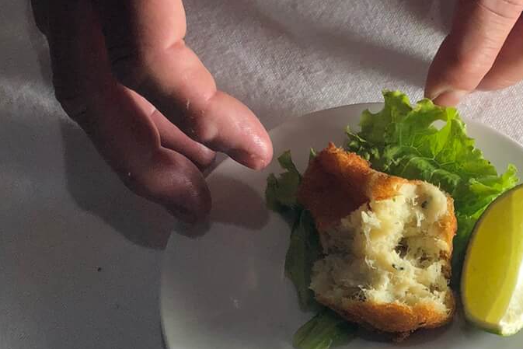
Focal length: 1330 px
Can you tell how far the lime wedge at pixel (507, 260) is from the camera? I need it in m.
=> 0.440 m
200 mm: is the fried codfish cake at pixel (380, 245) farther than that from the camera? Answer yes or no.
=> Yes
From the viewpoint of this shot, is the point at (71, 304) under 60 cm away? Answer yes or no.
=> Yes
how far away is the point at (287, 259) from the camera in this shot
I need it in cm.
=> 45.8 cm
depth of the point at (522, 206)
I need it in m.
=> 0.448 m
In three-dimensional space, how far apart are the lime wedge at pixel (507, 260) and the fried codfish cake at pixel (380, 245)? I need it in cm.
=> 4.3 cm
